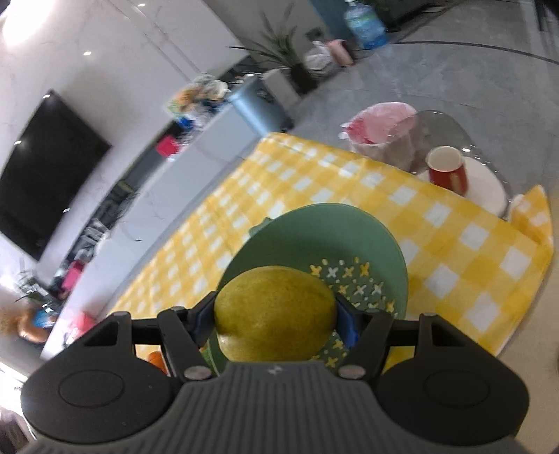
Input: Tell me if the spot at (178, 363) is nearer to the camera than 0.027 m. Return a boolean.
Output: false
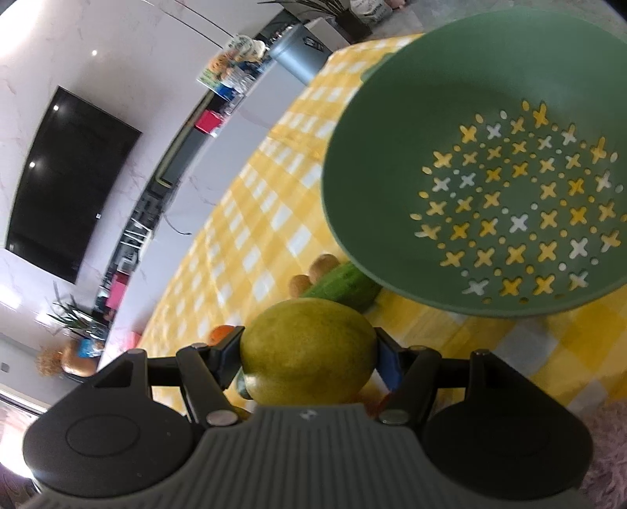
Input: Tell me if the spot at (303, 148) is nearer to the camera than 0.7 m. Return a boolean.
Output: true
